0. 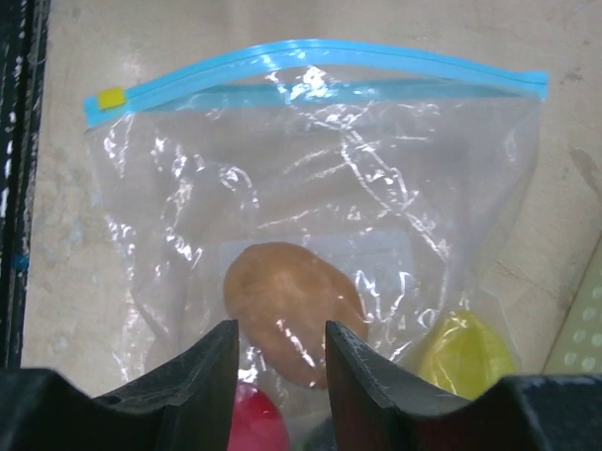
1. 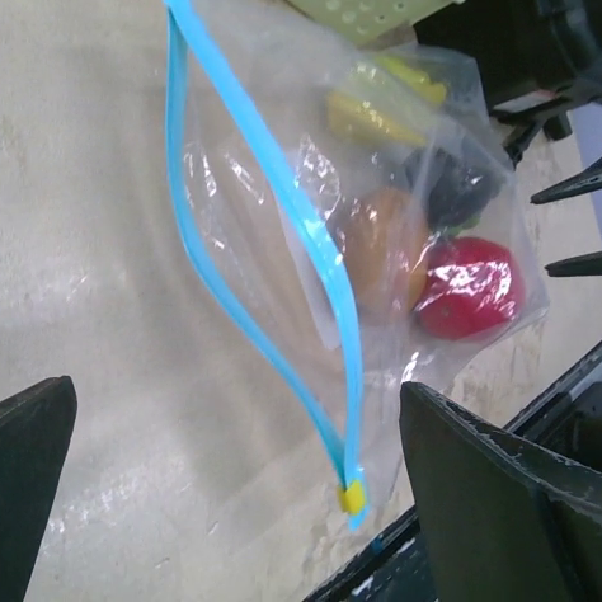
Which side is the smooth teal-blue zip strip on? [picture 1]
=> left
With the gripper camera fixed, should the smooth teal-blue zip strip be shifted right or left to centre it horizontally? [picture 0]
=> right
